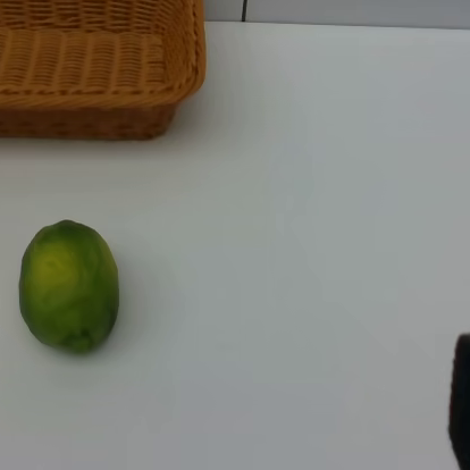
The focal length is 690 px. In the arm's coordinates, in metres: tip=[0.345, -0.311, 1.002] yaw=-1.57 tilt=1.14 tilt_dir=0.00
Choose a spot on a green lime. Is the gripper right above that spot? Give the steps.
Green lime: at (70, 286)
Spot straight below the gripper: below the image
Gap right in the image ≈ -0.056 m
Gap up in the image ≈ 0.166 m
Image right, in the arm's axes = (cos(yaw), sin(yaw)) = (cos(-1.57), sin(-1.57)) = (0.001, -1.000)
Image up, in the arm's axes = (-sin(yaw), cos(yaw)) = (1.000, 0.001)
Move = gap right × image right + gap up × image up = -0.056 × (0.001, -1.000) + 0.166 × (1.000, 0.001) = (0.166, 0.056) m
New position = tip + move = (0.345, -0.311) + (0.166, 0.056) = (0.511, -0.255) m
Length of the move = √(0.166² + 0.056²) = 0.175 m
Lined up (within 0.02 m)? 0.175 ≥ 0.02, so no
